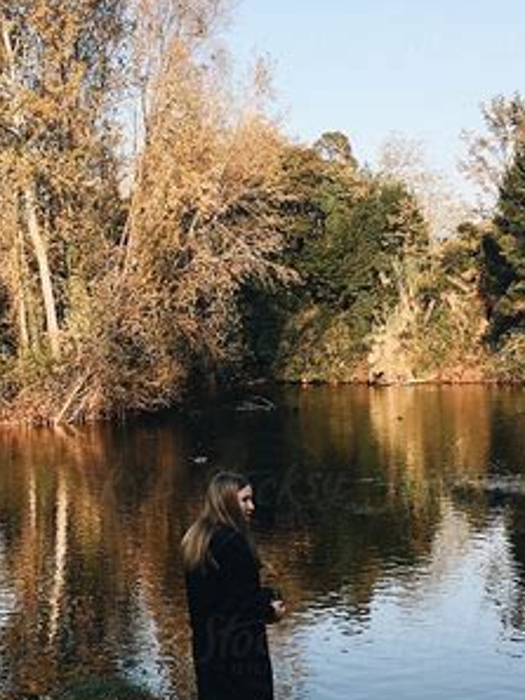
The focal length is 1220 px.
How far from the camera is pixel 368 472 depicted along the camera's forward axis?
3013 centimetres

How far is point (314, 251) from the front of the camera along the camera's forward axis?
66.2 m

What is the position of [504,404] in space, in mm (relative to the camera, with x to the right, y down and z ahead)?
(9525, 2153, 48354)

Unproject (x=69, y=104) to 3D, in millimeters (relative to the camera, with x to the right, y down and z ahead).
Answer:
(-7133, -9011, 45259)

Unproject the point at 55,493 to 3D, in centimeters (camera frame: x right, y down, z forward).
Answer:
(-485, 336, 2820)

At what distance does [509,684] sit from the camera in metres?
13.6

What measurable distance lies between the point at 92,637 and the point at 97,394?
31317 millimetres

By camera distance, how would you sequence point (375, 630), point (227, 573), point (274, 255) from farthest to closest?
point (274, 255) → point (375, 630) → point (227, 573)

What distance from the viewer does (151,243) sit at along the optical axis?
1885 inches

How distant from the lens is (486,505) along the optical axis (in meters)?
25.0

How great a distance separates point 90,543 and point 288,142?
46.2 m

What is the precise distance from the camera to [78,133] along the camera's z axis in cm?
4609

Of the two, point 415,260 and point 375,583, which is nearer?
point 375,583

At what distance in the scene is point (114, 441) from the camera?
131ft

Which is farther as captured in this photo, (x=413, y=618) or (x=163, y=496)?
(x=163, y=496)

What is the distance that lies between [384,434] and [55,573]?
20.7 metres

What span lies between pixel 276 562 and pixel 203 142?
29.9m

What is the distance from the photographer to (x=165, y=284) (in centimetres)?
4939

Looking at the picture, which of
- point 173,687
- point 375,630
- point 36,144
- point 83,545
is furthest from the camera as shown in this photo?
point 36,144

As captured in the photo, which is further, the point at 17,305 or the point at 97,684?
the point at 17,305

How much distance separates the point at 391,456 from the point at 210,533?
25.4 m

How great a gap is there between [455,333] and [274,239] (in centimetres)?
1595

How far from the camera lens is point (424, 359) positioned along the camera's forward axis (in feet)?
206
